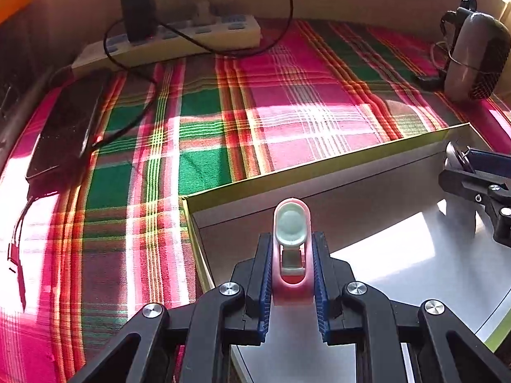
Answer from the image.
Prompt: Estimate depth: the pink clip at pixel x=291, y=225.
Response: Around 11.3 cm.

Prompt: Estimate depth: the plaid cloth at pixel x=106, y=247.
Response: Around 12.5 cm.

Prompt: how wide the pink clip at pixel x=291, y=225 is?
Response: I'd say 1.7 cm.

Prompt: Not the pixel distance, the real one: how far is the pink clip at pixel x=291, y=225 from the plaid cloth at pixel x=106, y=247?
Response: Close to 12.1 cm.

